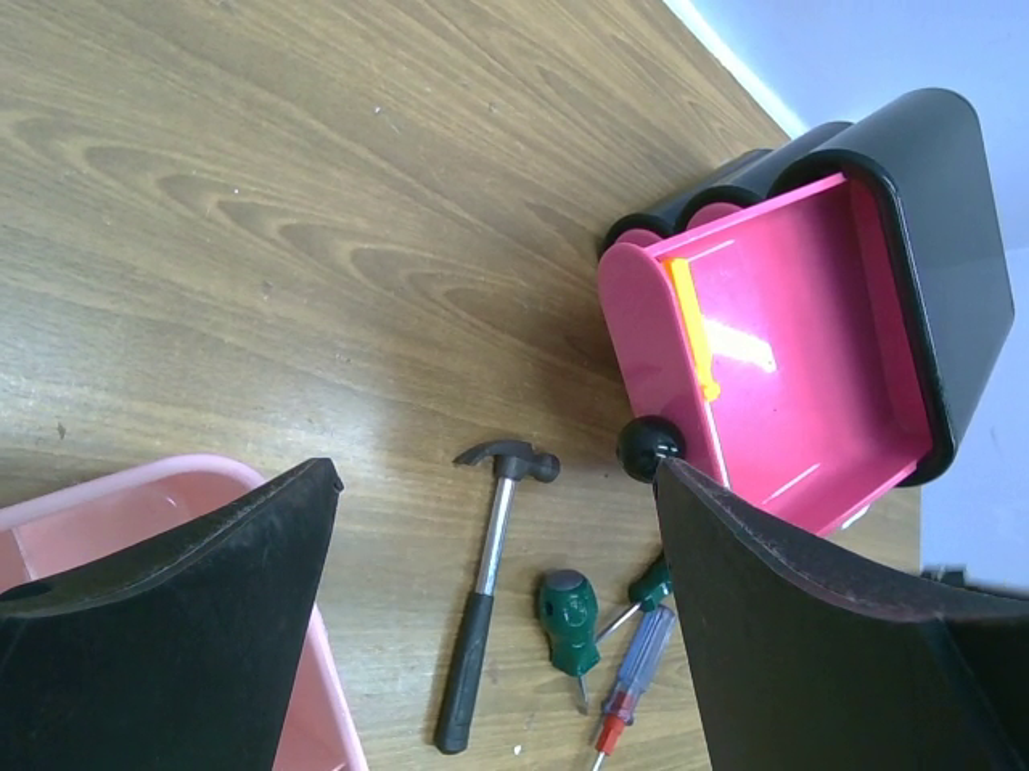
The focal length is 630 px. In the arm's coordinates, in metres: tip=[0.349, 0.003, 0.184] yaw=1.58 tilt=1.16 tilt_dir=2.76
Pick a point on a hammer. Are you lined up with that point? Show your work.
Hammer: at (516, 461)
Where the gripper would land if it went straight down: (253, 475)
Gap right in the image ≈ 0.139 m
Gap up in the image ≈ 0.009 m
Image right, in the arm's axes = (cos(yaw), sin(yaw)) = (cos(1.58), sin(1.58)) = (-0.009, 1.000)
Image up, in the arm's axes = (-sin(yaw), cos(yaw)) = (-1.000, -0.009)
Move = gap right × image right + gap up × image up = 0.139 × (-0.009, 1.000) + 0.009 × (-1.000, -0.009) = (-0.010, 0.139) m
New position = tip + move = (0.349, 0.003) + (-0.010, 0.139) = (0.339, 0.142) m
Length of the move = √((-0.010)² + 0.139²) = 0.139 m
Lined up (within 0.02 m)? 0.139 ≥ 0.02, so no
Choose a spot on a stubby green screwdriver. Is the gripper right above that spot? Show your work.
Stubby green screwdriver: at (566, 601)
Where the gripper would land if it went straight down: (253, 475)
Gap right in the image ≈ 0.169 m
Gap up in the image ≈ -0.071 m
Image right, in the arm's axes = (cos(yaw), sin(yaw)) = (cos(1.58), sin(1.58)) = (-0.009, 1.000)
Image up, in the arm's axes = (-sin(yaw), cos(yaw)) = (-1.000, -0.009)
Move = gap right × image right + gap up × image up = 0.169 × (-0.009, 1.000) + (-0.071) × (-1.000, -0.009) = (0.069, 0.170) m
New position = tip + move = (0.349, 0.003) + (0.069, 0.170) = (0.418, 0.173) m
Length of the move = √(0.069² + 0.170²) = 0.183 m
Lined up (within 0.02 m)? 0.183 ≥ 0.02, so no
